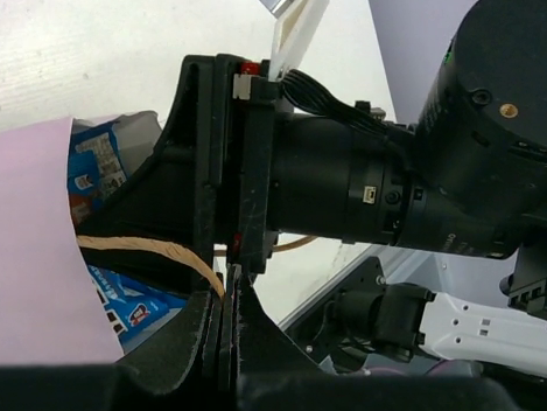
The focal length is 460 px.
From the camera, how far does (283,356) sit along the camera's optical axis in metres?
0.082

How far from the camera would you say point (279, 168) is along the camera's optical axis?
0.190 meters

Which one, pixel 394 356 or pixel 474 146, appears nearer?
pixel 474 146

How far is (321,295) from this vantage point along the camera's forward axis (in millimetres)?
601

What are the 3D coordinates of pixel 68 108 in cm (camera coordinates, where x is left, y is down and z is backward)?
(17.7, -8.4, -38.7)

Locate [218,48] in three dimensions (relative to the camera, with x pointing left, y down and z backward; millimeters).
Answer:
(60, -169, -497)

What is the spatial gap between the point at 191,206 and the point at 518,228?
5.13 inches

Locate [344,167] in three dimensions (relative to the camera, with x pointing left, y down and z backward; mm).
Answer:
(-29, -15, -188)

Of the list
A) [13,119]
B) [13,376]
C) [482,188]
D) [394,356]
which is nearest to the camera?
[13,376]

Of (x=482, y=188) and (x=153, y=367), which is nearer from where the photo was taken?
(x=153, y=367)

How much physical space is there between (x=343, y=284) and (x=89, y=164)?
44.7cm

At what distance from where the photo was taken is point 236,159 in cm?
18.8

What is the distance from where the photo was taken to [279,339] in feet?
0.304

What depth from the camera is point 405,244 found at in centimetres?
19.8

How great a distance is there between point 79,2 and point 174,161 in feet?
0.954

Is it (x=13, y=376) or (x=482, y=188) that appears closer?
(x=13, y=376)

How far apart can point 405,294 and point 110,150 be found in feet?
1.301

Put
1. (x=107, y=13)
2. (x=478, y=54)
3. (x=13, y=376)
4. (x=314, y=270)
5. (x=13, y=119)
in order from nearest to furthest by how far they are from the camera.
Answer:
(x=13, y=376) → (x=478, y=54) → (x=13, y=119) → (x=107, y=13) → (x=314, y=270)

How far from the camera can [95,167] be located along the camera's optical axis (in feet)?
0.818

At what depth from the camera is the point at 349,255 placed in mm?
651

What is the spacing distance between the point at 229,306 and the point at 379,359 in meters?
0.618

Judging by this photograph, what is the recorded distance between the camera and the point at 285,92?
18.6cm

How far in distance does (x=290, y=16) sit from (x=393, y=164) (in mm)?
71
